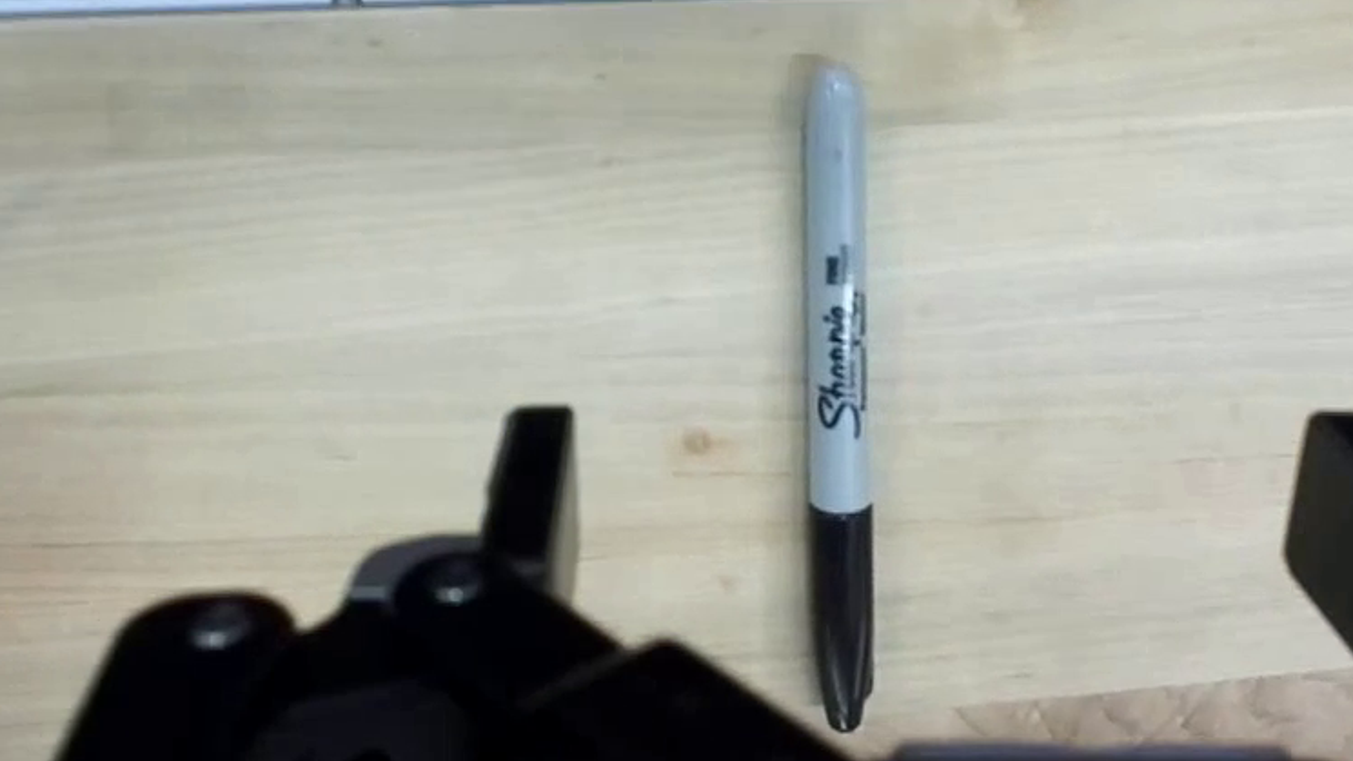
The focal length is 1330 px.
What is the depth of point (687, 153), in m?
0.251
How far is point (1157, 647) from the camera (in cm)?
29.3
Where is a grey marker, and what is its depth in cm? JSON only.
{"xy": [838, 109], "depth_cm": 24.9}
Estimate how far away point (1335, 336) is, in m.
0.279
